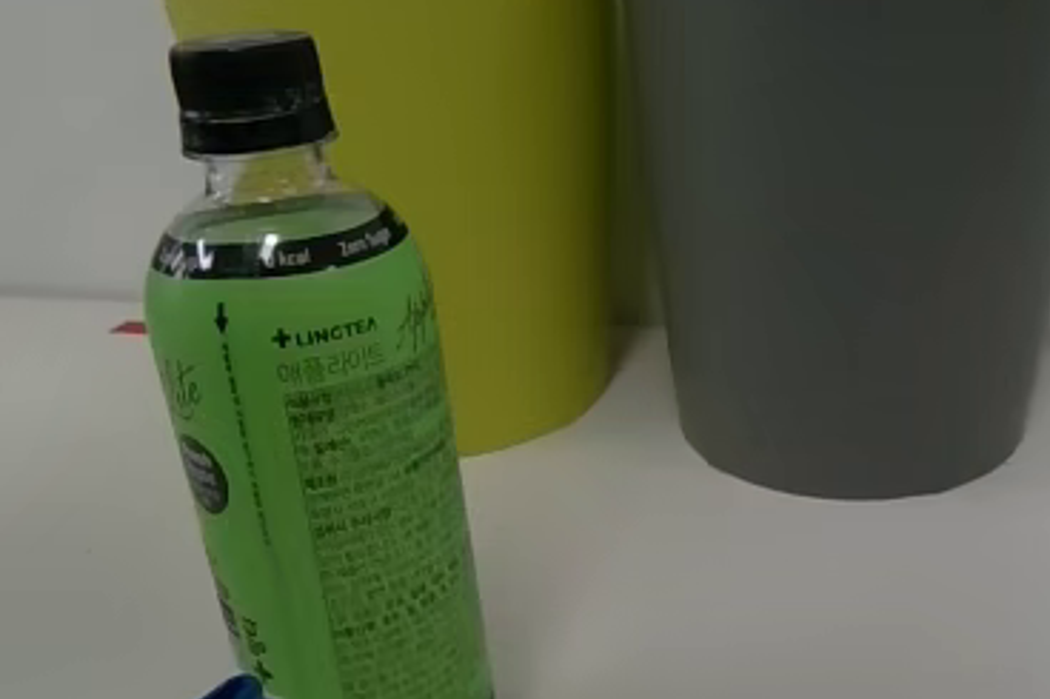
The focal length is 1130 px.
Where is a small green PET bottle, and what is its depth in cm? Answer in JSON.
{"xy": [298, 349], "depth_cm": 23.2}
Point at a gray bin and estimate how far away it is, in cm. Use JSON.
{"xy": [863, 172], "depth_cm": 39.0}
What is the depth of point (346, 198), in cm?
24.6
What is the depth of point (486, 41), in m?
0.423
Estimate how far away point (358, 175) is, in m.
0.430
